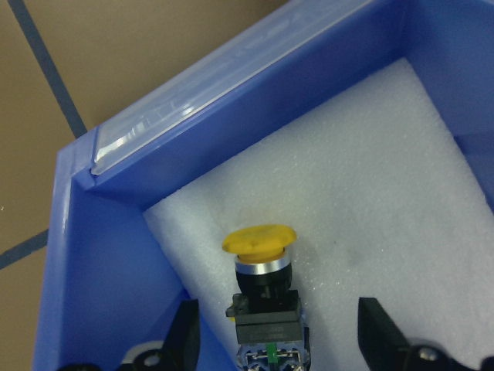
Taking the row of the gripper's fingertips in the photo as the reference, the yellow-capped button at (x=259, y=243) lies above it.
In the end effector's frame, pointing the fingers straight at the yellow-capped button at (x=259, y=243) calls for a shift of 7mm to the left and 27mm up.
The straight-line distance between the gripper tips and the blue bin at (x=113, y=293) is 72mm.
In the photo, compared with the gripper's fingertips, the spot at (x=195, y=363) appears lower.
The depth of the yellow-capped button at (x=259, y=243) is 178mm.
